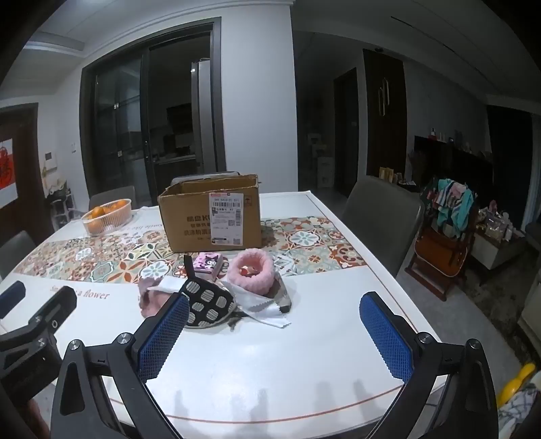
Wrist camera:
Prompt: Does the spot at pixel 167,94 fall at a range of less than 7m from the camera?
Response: Yes.

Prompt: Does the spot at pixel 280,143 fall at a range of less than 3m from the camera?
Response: Yes.

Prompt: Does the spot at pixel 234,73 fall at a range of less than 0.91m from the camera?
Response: No.

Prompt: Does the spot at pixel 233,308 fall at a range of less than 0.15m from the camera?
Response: No.

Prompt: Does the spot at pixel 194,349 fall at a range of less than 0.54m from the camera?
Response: Yes.

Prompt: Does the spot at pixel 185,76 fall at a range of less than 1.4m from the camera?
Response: No.

